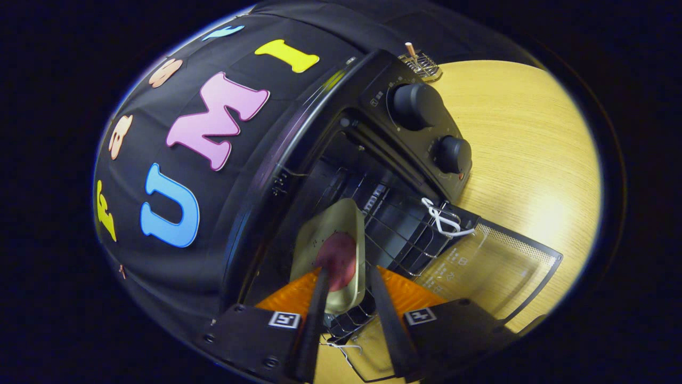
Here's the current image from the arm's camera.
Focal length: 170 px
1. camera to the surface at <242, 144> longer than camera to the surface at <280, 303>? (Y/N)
Y
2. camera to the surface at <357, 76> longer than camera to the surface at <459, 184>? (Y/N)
N
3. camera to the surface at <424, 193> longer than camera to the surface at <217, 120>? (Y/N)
N
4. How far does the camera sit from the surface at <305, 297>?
About 90 millimeters
